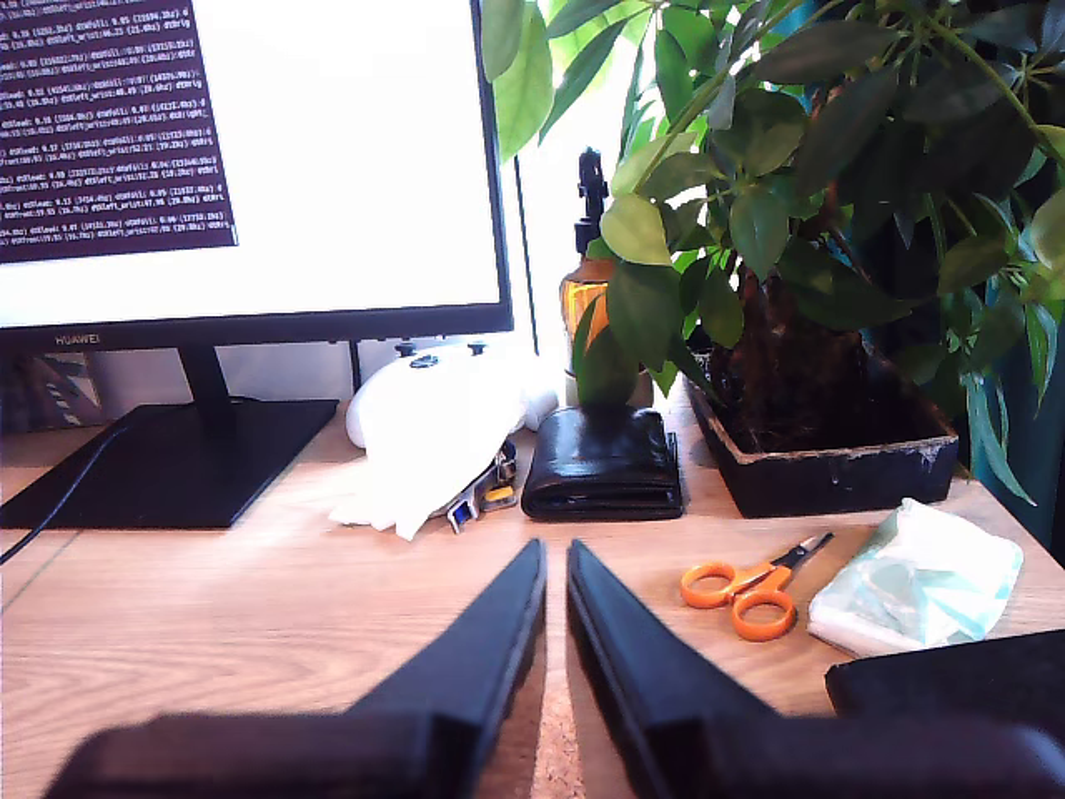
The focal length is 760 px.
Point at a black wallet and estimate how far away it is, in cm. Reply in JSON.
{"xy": [599, 465], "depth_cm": 45.1}
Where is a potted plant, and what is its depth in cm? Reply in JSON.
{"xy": [799, 401], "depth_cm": 48.2}
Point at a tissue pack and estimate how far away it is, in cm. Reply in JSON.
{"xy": [916, 575], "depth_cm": 31.8}
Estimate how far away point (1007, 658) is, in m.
0.280
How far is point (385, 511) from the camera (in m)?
0.455
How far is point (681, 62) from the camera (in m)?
0.480
